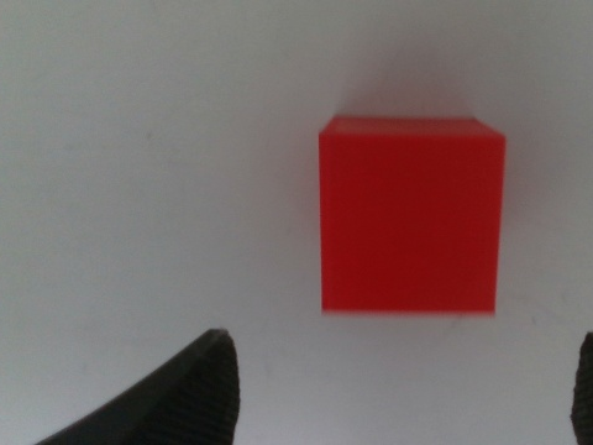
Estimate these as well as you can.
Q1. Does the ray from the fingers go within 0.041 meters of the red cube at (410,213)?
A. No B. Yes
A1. B.

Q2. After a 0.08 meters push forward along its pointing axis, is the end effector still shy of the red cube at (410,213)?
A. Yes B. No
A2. B.

